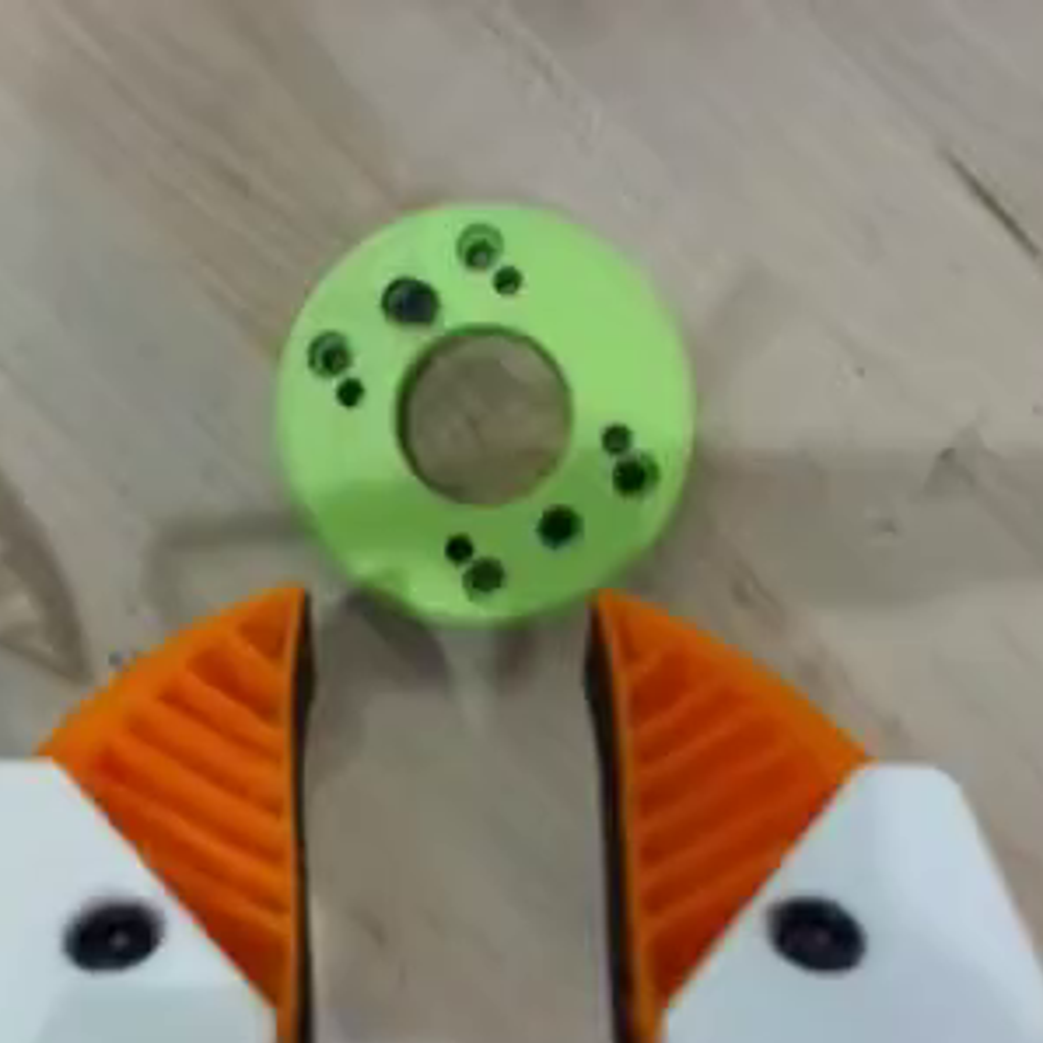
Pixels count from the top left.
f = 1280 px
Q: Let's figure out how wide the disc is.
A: 87 millimeters
